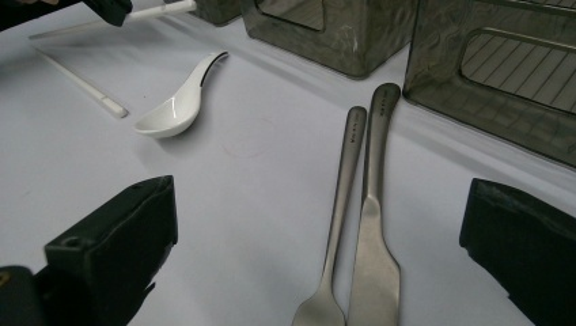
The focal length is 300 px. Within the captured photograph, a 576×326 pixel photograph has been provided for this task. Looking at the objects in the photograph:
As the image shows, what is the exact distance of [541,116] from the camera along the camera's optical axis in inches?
6.00

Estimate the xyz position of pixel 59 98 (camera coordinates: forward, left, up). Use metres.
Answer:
(0.289, 0.225, 0.064)

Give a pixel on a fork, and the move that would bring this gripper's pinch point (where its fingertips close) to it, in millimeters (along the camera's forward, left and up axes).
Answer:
(337, 224), offset (44, -18, -26)

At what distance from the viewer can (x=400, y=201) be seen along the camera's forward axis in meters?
0.161

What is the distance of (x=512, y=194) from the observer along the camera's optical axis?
0.232 ft

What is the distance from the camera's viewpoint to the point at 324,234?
15.6cm

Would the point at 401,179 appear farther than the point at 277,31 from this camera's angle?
No

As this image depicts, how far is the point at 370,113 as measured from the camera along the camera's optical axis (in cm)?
20.6

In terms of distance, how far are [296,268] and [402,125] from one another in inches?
4.61

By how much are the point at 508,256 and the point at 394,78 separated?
0.600 ft

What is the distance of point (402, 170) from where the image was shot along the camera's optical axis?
0.174 meters

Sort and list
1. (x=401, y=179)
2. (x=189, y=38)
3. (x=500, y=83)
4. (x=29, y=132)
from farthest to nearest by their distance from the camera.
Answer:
(x=189, y=38), (x=29, y=132), (x=500, y=83), (x=401, y=179)

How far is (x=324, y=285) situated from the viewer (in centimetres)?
13.8

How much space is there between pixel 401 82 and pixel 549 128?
97mm

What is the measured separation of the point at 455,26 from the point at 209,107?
0.178 m

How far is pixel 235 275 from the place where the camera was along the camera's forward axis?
0.149m

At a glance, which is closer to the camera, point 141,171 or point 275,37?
point 141,171

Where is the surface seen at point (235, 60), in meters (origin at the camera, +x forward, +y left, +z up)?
(0.284, 0.050, 0.099)
